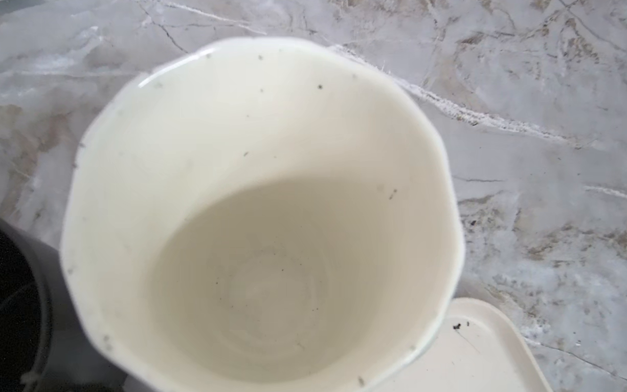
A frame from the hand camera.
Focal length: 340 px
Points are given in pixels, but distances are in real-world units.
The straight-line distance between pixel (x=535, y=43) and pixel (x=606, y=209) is 5.3 inches.
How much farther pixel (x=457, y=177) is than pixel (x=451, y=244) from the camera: 7.3 inches.
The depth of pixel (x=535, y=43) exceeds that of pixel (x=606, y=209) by 1.9 inches.
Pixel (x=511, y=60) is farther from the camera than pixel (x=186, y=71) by 8.7 inches.
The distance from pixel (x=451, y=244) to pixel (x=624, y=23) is 15.4 inches.
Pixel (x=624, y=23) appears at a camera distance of 13.9 inches.
